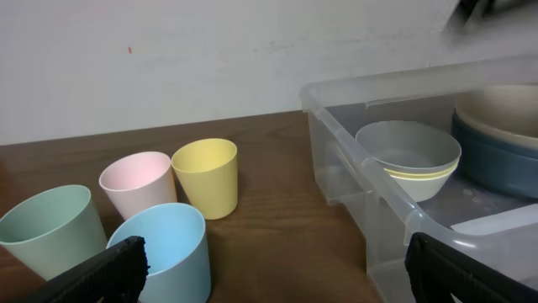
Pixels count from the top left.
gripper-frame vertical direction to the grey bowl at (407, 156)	down
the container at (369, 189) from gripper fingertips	12.7 cm
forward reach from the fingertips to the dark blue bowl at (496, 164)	20.1 cm
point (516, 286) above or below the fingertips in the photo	below
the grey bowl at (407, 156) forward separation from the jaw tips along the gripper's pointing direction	27.1 cm
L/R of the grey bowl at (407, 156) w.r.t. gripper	right
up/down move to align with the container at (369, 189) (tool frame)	down 4.0 cm
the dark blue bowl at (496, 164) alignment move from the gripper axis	right 25.8 cm, then down 7.6 cm
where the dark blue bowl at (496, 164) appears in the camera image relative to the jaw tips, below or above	above
